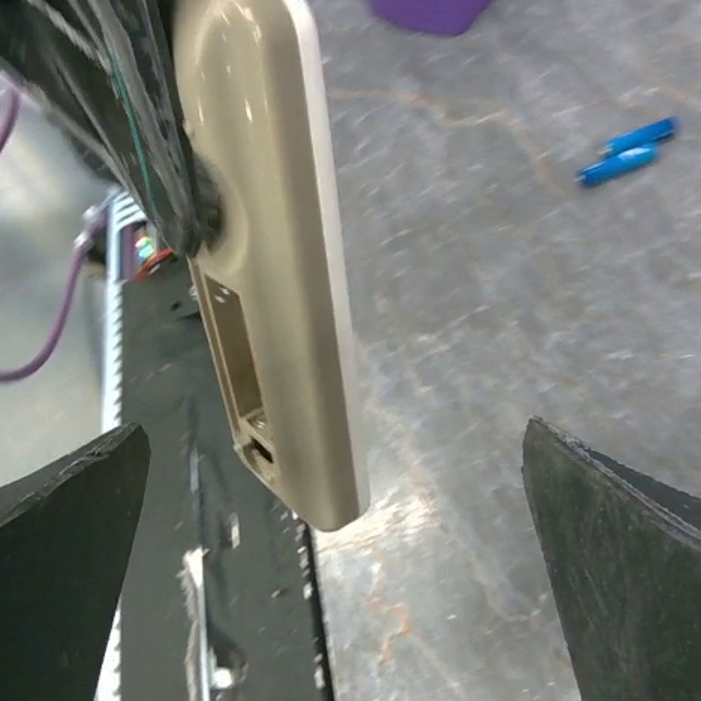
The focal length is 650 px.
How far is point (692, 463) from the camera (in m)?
0.298
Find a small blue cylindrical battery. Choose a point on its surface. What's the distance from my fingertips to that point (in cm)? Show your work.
Where the fingertips would meet: at (332, 436), depth ≈ 14.9 cm
Small blue cylindrical battery: at (634, 158), depth ≈ 36.8 cm
Forward = object depth - fingertip depth = 36.8 - 14.9 = 21.9 cm
Right of the fingertips ≈ 17.0 cm
Down from the fingertips ≈ -13.3 cm
Straight-line distance = √(forward² + right² + down²) = √(21.9² + 17.0² + (-13.3)²) = 30.7 cm
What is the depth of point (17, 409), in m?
0.459
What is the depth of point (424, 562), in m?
0.320
